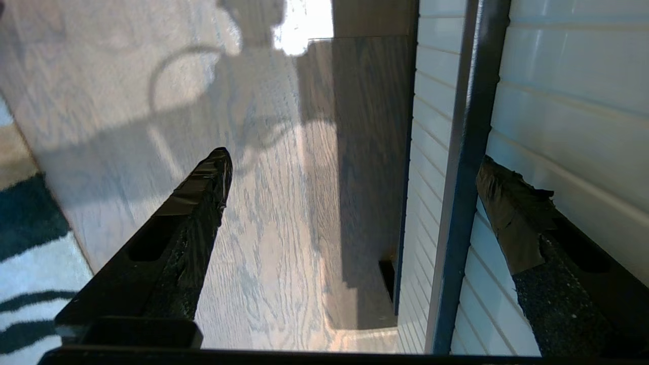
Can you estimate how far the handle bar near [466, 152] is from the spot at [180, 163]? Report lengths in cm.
36.7
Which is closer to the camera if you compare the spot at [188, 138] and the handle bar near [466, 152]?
handle bar near [466, 152]
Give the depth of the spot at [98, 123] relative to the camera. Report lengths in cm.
39.1
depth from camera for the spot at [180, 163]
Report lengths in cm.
42.2
